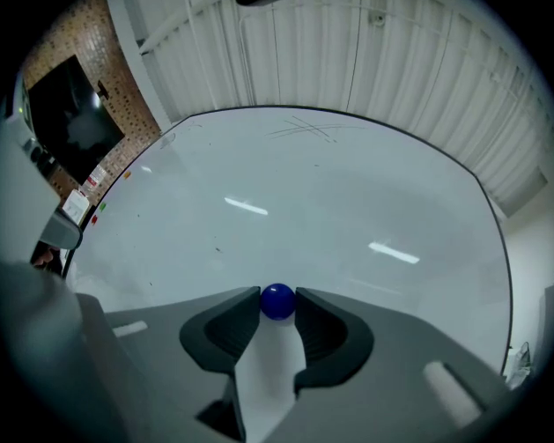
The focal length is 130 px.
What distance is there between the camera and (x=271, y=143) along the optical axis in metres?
0.230

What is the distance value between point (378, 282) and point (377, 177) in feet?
0.496

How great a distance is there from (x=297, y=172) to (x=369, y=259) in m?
0.143

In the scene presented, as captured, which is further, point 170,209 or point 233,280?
point 170,209

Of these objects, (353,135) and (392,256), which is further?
(353,135)

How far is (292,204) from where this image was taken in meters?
0.154

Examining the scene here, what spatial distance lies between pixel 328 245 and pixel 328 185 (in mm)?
83

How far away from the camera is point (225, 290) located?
0.372 ft

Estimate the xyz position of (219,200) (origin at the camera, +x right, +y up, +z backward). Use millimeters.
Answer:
(-77, 28, -170)

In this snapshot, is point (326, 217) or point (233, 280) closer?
point (233, 280)

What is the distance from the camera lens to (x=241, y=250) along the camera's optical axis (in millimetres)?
132

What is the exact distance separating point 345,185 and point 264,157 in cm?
13.5

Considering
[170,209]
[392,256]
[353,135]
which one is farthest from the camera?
[353,135]

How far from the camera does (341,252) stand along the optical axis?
12.1cm

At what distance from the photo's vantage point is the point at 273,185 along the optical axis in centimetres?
17.3

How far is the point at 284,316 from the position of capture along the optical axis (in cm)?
9.8

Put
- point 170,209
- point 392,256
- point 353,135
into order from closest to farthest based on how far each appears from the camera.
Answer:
point 392,256
point 170,209
point 353,135

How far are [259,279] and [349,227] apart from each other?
4.19 inches

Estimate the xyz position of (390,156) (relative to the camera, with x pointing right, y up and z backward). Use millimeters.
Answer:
(219, 126, -193)

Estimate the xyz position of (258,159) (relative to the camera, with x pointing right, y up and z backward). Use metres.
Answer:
(-0.031, 0.102, -0.207)

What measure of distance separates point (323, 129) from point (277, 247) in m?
0.278

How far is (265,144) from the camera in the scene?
0.756 feet

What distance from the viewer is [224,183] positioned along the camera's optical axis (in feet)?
0.609
